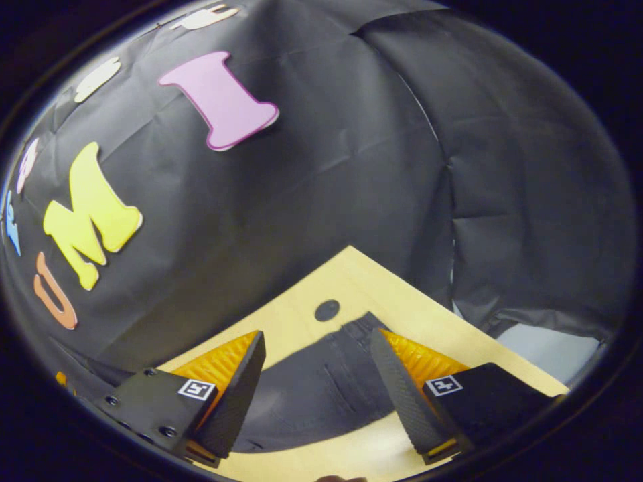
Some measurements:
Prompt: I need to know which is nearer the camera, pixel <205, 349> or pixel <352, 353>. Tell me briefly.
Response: Looks like pixel <352, 353>.

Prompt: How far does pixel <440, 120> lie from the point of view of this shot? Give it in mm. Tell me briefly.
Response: About 489 millimeters.

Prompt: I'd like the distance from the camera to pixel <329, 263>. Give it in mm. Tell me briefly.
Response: 517 millimeters or so.

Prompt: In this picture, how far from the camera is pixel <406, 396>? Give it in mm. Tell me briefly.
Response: Depth: 62 millimeters.

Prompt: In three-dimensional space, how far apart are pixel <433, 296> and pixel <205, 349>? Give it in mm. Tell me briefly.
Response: approx 850 millimeters

